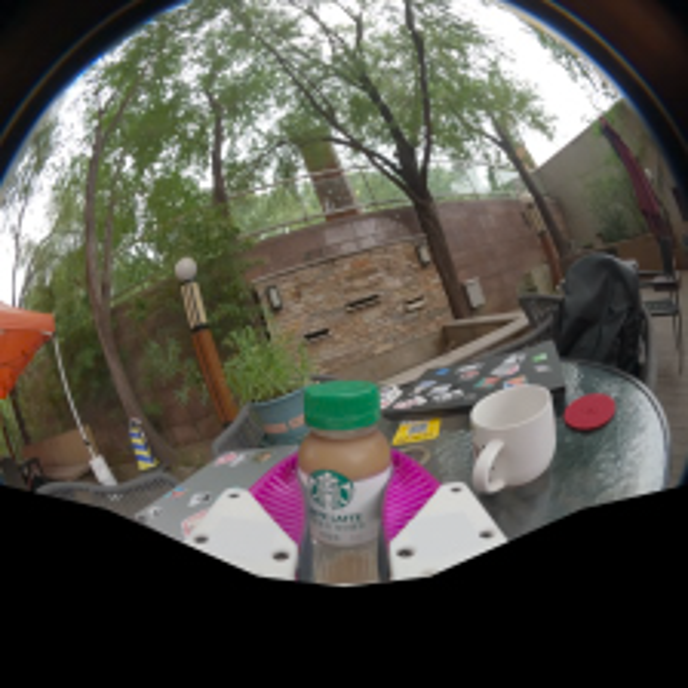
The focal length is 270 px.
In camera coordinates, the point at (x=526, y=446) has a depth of 18.4 centimeters.
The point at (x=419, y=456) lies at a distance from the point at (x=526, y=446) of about 18.2 centimeters.
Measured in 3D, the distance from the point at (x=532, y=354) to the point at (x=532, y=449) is 38.2 centimeters.
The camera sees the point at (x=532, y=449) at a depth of 18.3 centimeters.
